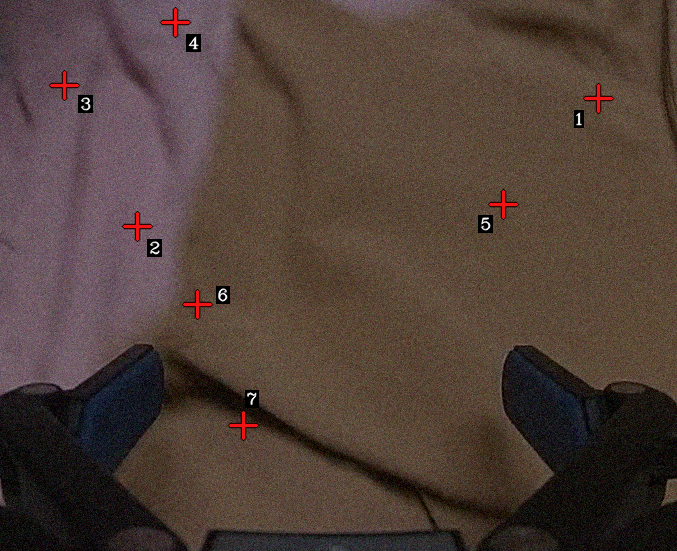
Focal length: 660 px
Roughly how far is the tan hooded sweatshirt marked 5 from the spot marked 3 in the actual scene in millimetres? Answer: ~239 millimetres
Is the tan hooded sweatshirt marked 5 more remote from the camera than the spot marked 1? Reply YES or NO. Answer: NO
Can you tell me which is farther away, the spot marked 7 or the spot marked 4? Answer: The spot marked 4
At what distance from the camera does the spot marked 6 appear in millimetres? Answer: ~244 millimetres
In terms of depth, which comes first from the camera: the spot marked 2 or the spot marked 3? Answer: The spot marked 2
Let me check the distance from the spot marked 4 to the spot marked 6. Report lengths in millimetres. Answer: ~195 millimetres
